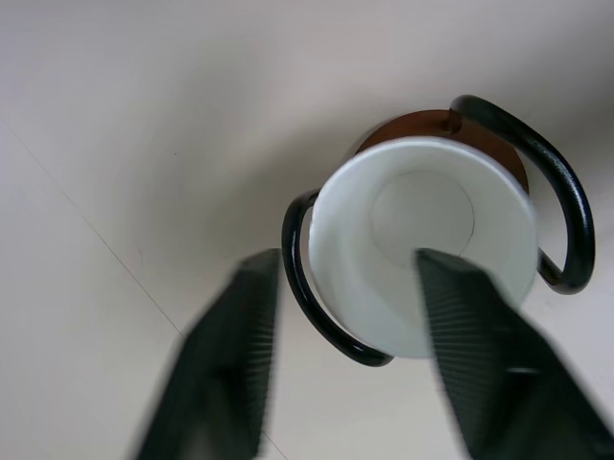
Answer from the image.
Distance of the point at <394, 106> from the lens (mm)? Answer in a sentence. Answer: From where the picture was taken, the point at <394, 106> is about 236mm away.
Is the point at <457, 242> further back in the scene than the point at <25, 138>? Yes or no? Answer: no
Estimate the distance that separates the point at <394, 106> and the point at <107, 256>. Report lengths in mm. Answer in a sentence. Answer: Measured in 3D, the distance from the point at <394, 106> to the point at <107, 256> is 281mm.
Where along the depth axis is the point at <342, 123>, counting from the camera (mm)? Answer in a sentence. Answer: Measured from the camera, the point at <342, 123> is 249mm away.
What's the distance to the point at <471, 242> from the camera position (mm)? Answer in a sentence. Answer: The point at <471, 242> sits 197mm from the camera.
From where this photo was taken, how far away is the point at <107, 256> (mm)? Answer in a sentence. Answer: Seen from the camera, the point at <107, 256> lies at a depth of 345mm.
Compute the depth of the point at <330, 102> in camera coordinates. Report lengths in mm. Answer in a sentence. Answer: From the lens, the point at <330, 102> is about 249mm away.
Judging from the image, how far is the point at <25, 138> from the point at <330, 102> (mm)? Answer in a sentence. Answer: The straight-line distance between the point at <25, 138> and the point at <330, 102> is 297mm.
